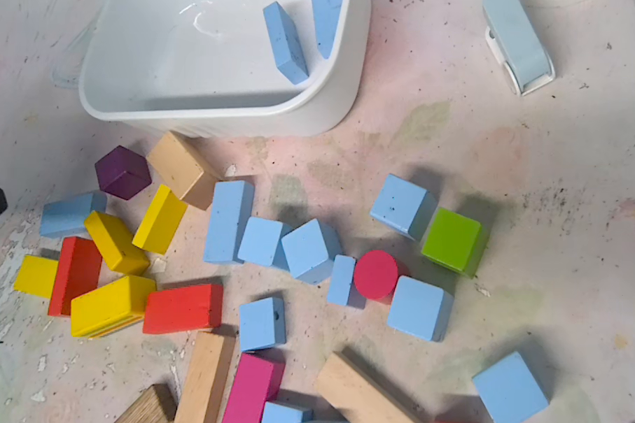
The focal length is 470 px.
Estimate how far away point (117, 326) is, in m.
0.38
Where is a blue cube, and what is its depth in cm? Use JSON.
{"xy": [512, 396], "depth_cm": 25.3}
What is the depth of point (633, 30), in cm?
32.3
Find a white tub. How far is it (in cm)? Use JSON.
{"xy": [176, 70], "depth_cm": 46.5}
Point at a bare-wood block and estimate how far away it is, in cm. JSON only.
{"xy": [349, 391], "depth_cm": 29.8}
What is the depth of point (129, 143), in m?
0.46
